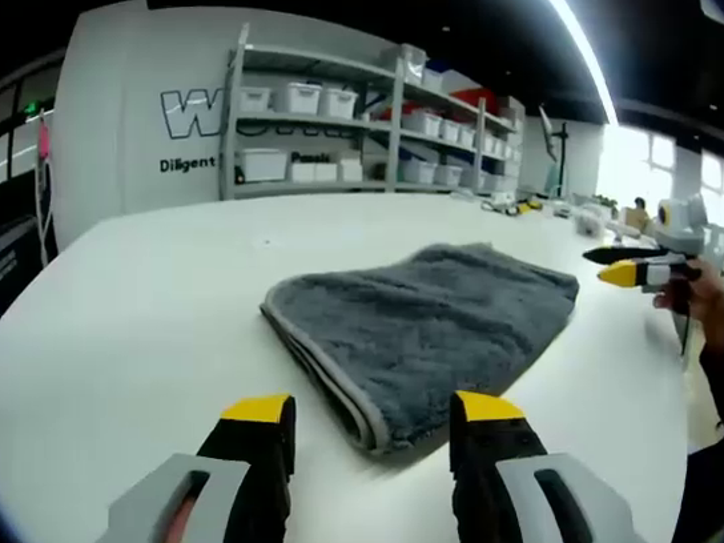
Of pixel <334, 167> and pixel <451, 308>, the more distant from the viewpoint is pixel <334, 167>.
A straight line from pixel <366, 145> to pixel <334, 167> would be 77cm long.
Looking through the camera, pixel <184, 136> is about 205cm away.
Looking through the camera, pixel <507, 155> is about 399cm away.
